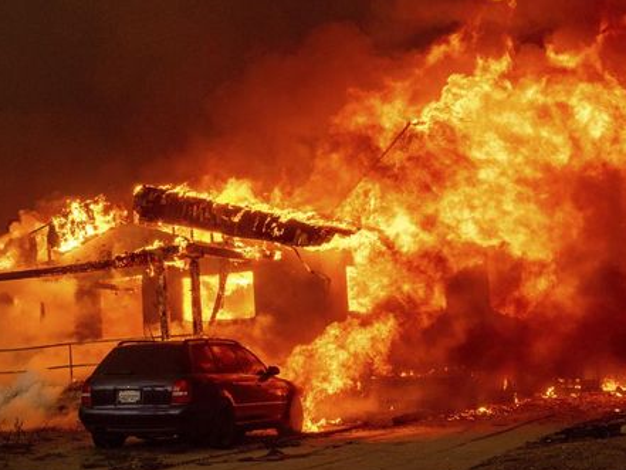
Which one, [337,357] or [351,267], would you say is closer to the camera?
[337,357]

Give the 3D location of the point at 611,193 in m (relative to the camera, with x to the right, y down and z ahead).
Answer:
(7.11, -0.98, 20.89)

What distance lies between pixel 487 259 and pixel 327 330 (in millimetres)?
5395

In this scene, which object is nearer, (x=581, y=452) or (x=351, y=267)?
(x=581, y=452)

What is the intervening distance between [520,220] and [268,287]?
717cm

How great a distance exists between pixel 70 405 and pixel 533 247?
10.2m

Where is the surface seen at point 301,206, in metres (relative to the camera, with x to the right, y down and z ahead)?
(-0.27, -0.68, 21.10)

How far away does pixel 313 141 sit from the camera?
26.2 metres

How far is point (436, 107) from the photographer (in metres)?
18.6

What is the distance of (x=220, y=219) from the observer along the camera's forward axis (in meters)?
18.0

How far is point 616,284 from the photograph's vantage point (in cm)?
2178

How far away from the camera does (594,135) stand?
60.3ft

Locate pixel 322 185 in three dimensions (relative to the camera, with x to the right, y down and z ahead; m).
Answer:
(0.24, -1.19, 21.18)

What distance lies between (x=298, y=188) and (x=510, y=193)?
18.7 feet

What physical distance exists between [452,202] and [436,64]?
329 centimetres

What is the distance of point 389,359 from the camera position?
63.5 ft

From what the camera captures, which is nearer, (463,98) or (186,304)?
(463,98)

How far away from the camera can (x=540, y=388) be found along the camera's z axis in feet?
70.6

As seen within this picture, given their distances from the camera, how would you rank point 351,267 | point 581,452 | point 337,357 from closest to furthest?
1. point 581,452
2. point 337,357
3. point 351,267

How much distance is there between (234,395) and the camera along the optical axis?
13.0 metres

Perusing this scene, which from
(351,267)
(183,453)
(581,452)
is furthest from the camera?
(351,267)

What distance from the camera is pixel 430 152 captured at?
18429 mm

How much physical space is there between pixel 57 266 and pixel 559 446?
37.8 feet
